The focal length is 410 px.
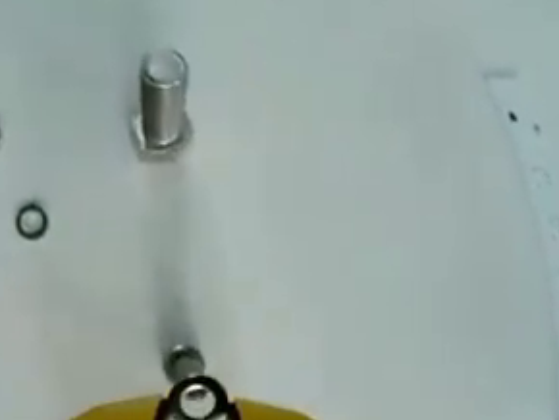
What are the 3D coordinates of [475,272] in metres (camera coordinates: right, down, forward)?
(0.130, 0.038, 0.245)

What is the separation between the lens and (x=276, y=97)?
0.228m

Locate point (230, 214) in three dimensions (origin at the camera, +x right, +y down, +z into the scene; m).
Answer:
(-0.025, 0.002, 0.205)

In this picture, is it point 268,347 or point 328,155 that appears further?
point 328,155

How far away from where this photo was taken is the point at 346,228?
222 millimetres

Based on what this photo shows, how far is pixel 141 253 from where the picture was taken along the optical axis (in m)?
0.187

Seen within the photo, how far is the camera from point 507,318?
0.816 ft

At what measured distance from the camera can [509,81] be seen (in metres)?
0.304

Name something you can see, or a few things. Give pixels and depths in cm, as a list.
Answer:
- small upright bolt (180, 365): 17.7 cm

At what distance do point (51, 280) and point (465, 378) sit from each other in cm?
24.9

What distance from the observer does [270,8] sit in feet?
0.800

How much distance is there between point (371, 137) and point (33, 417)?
23.9 cm

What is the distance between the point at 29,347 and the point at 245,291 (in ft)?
0.361

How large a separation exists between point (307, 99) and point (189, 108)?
6.9cm

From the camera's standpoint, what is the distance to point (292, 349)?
0.199 m

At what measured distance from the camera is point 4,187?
0.173 m

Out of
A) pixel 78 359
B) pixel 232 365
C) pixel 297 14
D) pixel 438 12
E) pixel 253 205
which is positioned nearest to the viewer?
pixel 78 359

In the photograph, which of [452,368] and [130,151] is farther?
[452,368]
